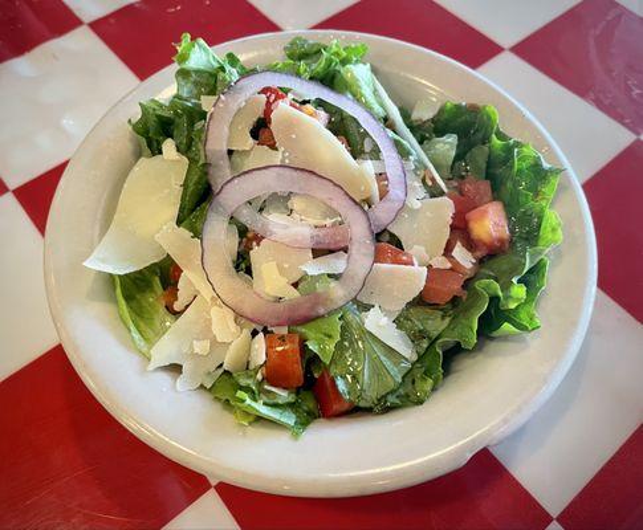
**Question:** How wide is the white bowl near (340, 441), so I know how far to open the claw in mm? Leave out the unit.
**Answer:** 191

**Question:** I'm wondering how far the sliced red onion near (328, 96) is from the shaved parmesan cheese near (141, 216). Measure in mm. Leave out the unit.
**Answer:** 89

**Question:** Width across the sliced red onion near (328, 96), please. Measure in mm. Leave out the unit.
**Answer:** 81

